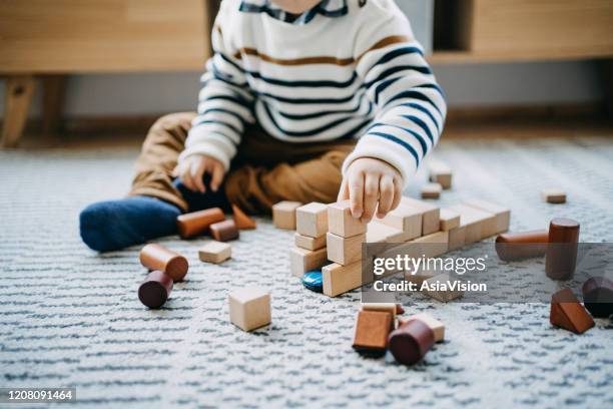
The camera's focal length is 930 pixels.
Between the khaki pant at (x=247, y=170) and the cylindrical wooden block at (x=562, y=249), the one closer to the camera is the cylindrical wooden block.
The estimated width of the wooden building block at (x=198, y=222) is 2.5 centimetres.
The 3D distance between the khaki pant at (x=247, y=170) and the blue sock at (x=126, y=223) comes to 18.6 centimetres.
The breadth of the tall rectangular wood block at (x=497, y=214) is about 3.5 centimetres.
